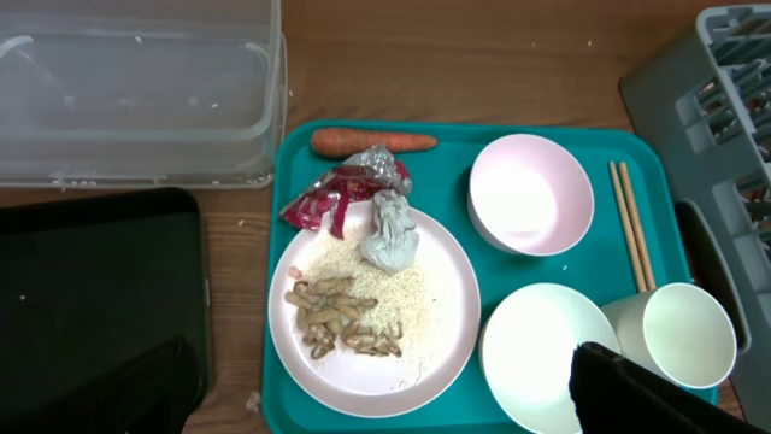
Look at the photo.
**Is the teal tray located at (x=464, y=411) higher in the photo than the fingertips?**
No.

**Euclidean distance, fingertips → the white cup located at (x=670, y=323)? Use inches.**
About 13.6 in from the white cup located at (x=670, y=323).

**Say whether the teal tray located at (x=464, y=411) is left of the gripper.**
no

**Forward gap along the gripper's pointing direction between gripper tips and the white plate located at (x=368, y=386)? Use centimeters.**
Around 16.7 cm to go.

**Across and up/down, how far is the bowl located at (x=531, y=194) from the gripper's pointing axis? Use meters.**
The in-plane displacement from the gripper axis to the bowl located at (x=531, y=194) amounts to 0.149 m to the right and 0.083 m down.

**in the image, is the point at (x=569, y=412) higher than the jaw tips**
No.

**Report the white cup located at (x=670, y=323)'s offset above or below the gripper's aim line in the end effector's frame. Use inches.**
For the arm to point straight at the white cup located at (x=670, y=323), its up/down shift in the tool frame is 6.1 in down.

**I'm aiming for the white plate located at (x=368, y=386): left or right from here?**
From what I can see, left.

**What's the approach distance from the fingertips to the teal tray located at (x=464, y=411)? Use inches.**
Roughly 6.4 in.

